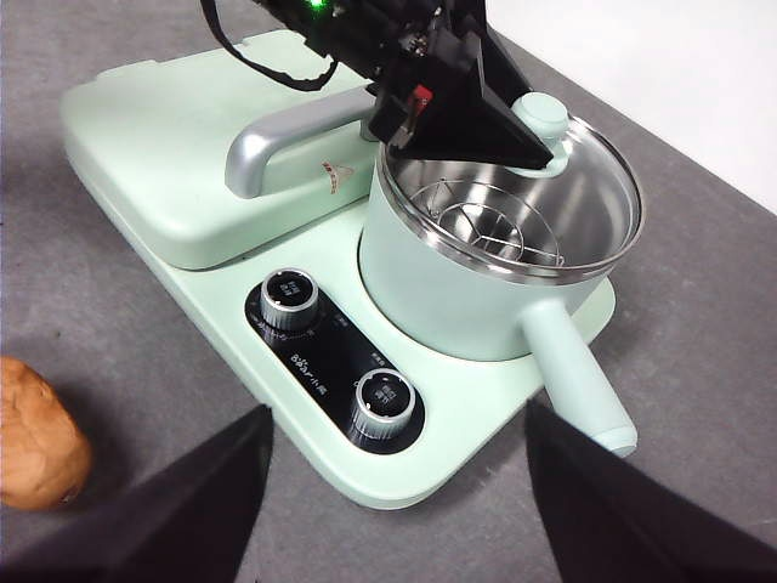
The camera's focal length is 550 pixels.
How far must I translate sideways so my jaws align with the orange-brown wrinkled potato near <46, 454>? Report lengths in centimetres. Count left as positive.
Answer:
+17.2
In the wrist cam, what up/down offset separates the end effector's pointing axis from the orange-brown wrinkled potato near <46, 454>? Report lengths in centimetres. Positive means down.
Answer:
+9.9
Camera-to-orange-brown wrinkled potato near <46, 454> range? Report lengths in centimetres.
Answer:
26.7
